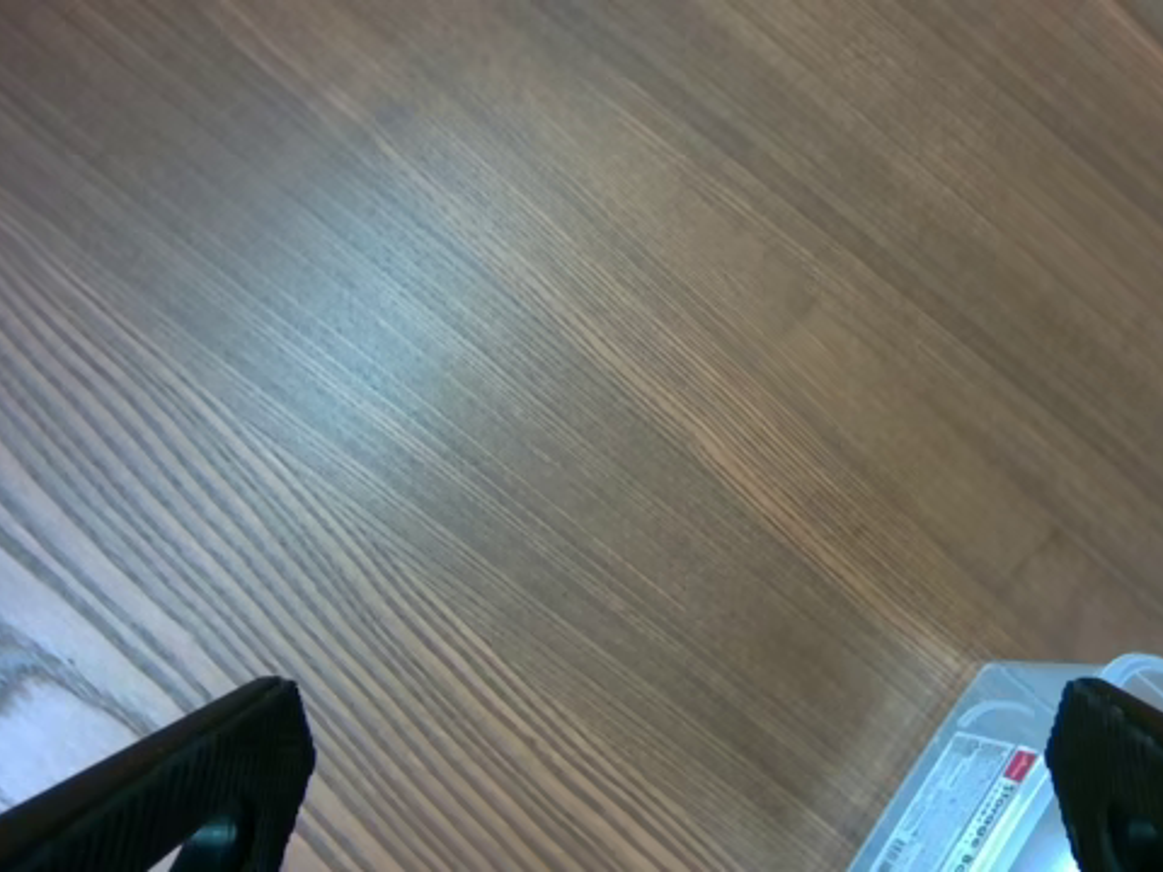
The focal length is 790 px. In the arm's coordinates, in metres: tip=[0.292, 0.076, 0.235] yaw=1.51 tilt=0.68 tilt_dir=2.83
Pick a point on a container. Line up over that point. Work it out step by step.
Container: pixel (972, 819)
Where the gripper would land: (565, 630)
Offset right in the picture ≈ 0.143 m
Offset up in the picture ≈ -0.063 m
Picture right, in the arm's axes = (cos(yaw), sin(yaw)) = (cos(1.51), sin(1.51)) = (0.061, 0.998)
Picture up, in the arm's axes = (-sin(yaw), cos(yaw)) = (-0.998, 0.061)
Move = offset right * picture right + offset up * picture up = 0.143 * (0.061, 0.998) + (-0.063) * (-0.998, 0.061) = (0.072, 0.139) m
Target = tip + move = (0.292, 0.076) + (0.072, 0.139) = (0.364, 0.215) m
Length of the move = sqrt(0.072^2 + 0.139^2) = 0.157 m
Already lined up (within 0.02 m)? 0.157 >= 0.02, so no
